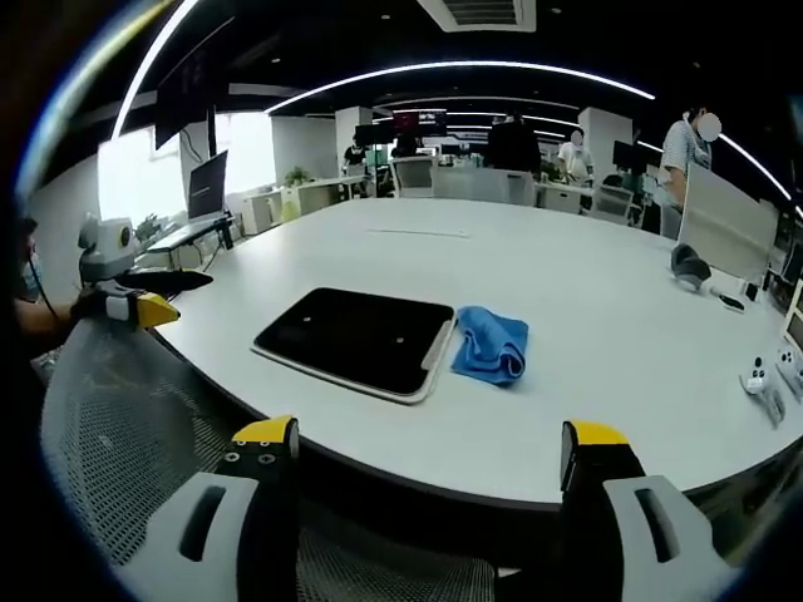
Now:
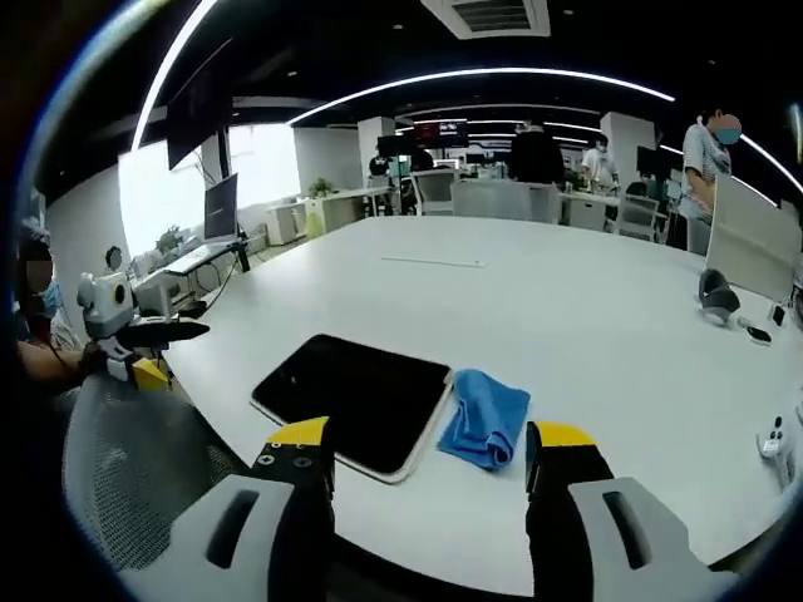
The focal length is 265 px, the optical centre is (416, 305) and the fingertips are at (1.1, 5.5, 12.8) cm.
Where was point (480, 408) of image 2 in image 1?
[487, 334]
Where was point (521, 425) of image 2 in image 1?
[524, 349]
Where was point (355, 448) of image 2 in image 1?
[371, 376]
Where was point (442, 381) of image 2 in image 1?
[445, 319]
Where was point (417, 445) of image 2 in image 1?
[431, 371]
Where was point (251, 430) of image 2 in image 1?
[251, 374]
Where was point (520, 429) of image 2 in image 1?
[524, 351]
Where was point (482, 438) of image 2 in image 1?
[493, 358]
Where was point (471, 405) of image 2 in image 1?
[478, 333]
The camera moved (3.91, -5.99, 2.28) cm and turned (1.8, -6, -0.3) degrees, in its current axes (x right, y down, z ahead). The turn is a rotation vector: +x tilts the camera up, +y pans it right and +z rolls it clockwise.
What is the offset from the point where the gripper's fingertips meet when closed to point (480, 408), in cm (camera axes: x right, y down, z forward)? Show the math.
In image 1: (487, 334)
Lens distortion: too large to triangulate
Depth by eye ≈ 22.2 cm
Right of the camera ≈ 5.8 cm
Down from the camera ≈ 9.4 cm
From the fingertips = (right, down, depth) − fingertips = (5.8, 9.4, 22.2) − (1.1, 5.5, 12.8) = (4.7, 3.9, 9.4) cm
Would the fingertips close on that exact spot? no
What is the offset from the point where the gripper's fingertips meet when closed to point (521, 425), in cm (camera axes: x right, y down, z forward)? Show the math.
In image 1: (524, 349)
Lens distortion: too large to triangulate
Depth by eye ≈ 21.1 cm
Right of the camera ≈ 9.6 cm
Down from the camera ≈ 11.1 cm
From the fingertips = (right, down, depth) − fingertips = (9.6, 11.1, 21.1) − (1.1, 5.5, 12.8) = (8.5, 5.6, 8.3) cm
Would the fingertips close on that exact spot? no
